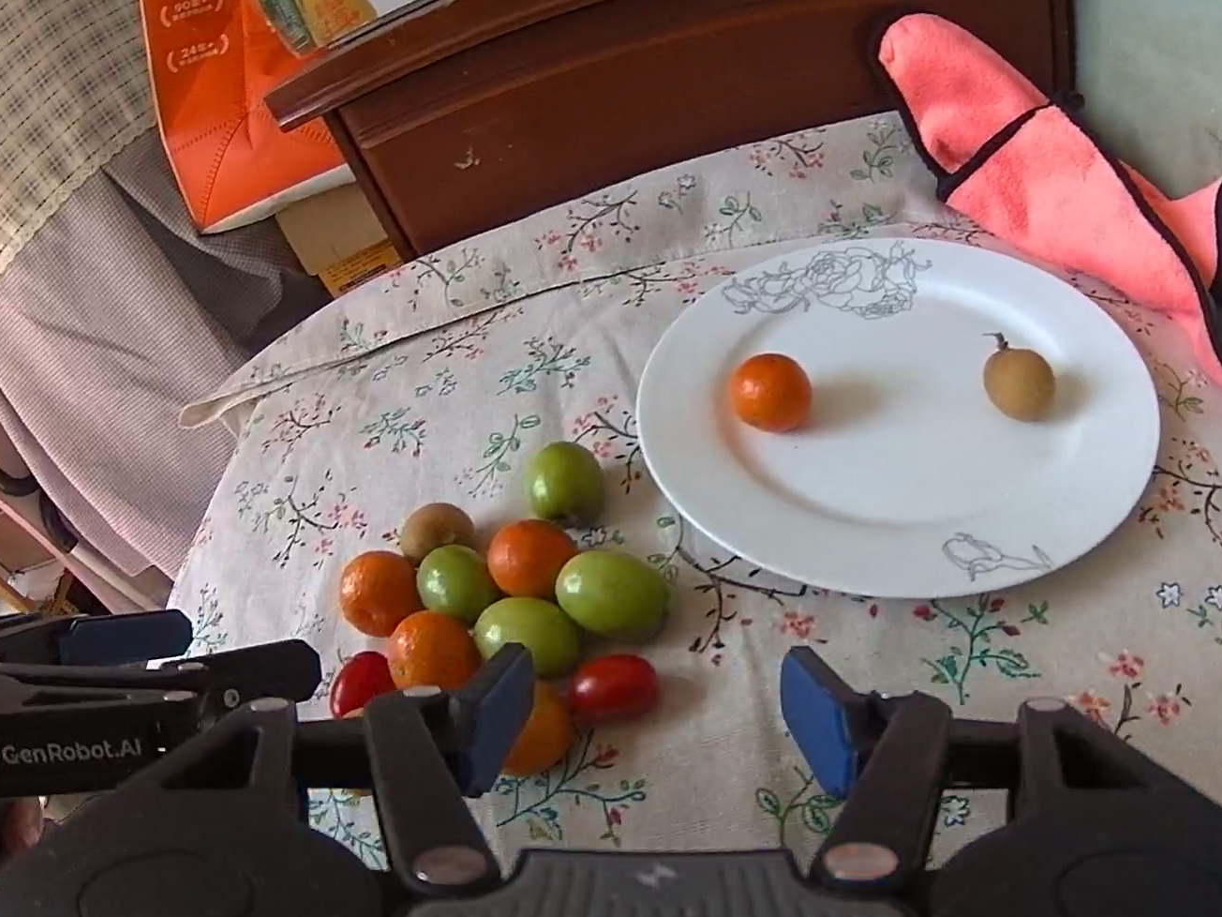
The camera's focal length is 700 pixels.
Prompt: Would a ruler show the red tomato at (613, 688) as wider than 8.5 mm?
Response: yes

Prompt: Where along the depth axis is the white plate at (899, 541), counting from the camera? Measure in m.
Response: ~0.207 m

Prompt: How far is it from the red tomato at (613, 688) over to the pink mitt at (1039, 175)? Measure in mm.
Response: ~324 mm

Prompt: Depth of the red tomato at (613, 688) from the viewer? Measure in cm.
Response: ~19.7 cm

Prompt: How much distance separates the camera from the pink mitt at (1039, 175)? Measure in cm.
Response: ~29.7 cm

